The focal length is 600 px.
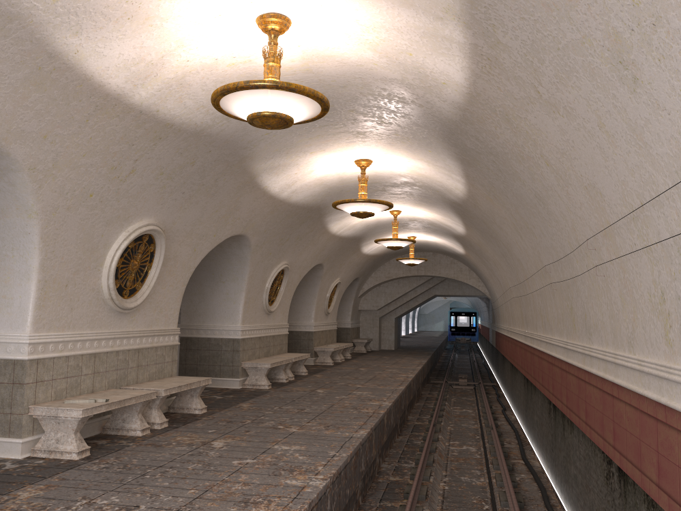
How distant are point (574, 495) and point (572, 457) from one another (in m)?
0.45

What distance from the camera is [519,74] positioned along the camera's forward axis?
432cm

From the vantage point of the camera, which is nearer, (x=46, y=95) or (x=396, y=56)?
(x=46, y=95)

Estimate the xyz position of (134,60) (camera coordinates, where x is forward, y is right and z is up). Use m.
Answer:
(5.34, -1.82, 1.72)

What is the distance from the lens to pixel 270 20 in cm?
512

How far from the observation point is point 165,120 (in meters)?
6.47

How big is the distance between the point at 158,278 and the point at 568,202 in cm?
566

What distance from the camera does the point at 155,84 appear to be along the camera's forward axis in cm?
581

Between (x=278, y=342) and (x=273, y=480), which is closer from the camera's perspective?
(x=273, y=480)

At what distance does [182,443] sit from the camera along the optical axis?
6.88 m

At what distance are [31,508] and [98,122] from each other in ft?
11.2

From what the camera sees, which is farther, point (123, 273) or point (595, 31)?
point (123, 273)

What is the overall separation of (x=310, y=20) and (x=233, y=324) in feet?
25.9

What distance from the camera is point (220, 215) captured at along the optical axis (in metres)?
9.40

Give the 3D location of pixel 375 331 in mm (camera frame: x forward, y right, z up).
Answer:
(25674, 1506, -3242)

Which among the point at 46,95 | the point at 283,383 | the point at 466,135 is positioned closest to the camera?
the point at 46,95

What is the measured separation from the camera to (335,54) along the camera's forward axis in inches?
231

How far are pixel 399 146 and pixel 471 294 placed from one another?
1798 centimetres

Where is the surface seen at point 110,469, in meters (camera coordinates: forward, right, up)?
(5.68, -2.15, -2.01)

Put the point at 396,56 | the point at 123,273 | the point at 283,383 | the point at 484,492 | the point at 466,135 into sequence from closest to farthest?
the point at 396,56, the point at 466,135, the point at 123,273, the point at 484,492, the point at 283,383

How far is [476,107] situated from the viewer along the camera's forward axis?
570 cm

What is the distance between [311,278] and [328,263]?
736 millimetres

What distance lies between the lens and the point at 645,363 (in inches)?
164
